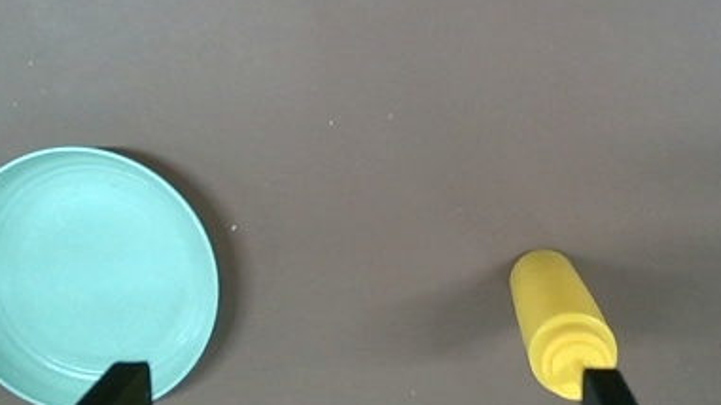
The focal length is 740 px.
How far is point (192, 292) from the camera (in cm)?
53.3
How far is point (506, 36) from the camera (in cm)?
51.6
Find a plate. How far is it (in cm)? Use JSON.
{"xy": [82, 269], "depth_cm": 53.8}
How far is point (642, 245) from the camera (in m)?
0.528
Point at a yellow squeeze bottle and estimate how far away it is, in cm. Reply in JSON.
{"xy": [564, 332], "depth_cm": 39.4}
